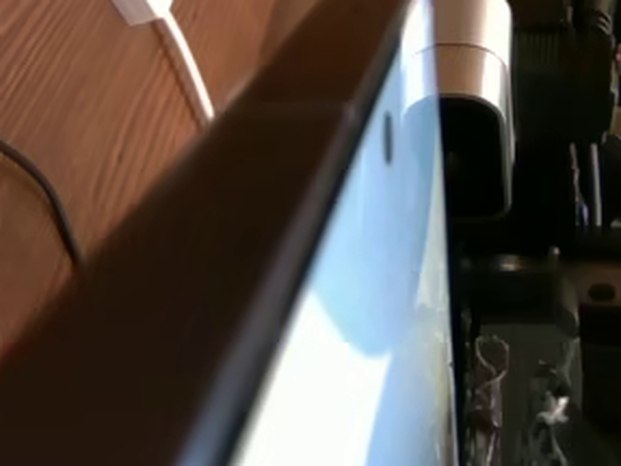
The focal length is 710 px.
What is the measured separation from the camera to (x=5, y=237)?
1.170 ft

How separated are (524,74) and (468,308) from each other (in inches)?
2.12

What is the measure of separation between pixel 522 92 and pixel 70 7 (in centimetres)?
37.5

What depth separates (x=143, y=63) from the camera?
1.635 ft

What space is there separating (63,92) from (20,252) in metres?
0.101

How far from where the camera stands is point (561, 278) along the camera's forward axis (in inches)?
5.98

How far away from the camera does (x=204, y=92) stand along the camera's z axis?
1.843 ft

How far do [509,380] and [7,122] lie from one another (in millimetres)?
311

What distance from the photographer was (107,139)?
0.446 metres

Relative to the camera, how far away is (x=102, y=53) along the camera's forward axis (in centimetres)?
45.7

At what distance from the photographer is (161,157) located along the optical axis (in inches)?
19.63

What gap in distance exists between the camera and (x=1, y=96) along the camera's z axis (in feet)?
1.213

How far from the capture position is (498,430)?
131mm

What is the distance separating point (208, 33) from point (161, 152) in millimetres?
156

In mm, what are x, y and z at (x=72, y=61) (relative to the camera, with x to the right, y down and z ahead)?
(-136, -100, 425)

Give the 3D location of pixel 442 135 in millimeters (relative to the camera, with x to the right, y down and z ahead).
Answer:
(21, -15, 109)

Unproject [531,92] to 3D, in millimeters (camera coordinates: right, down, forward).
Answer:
(40, -26, 123)
